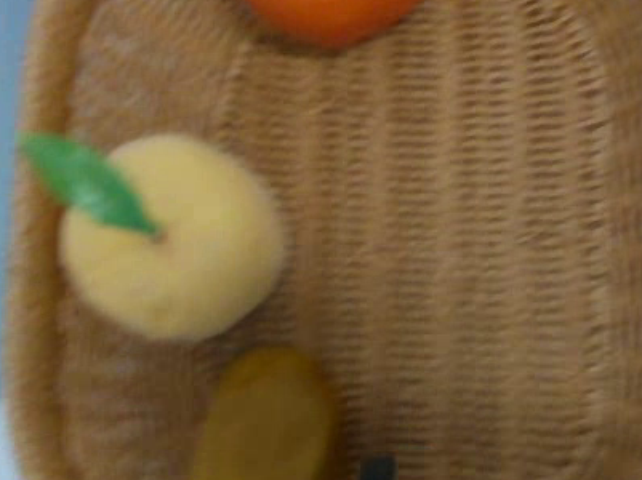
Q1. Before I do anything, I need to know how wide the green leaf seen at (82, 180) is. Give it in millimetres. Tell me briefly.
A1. Width-wise, the green leaf seen at (82, 180) comes in at 20mm.

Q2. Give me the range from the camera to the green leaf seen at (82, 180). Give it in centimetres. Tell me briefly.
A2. Measured from the camera, the green leaf seen at (82, 180) is 35.0cm away.

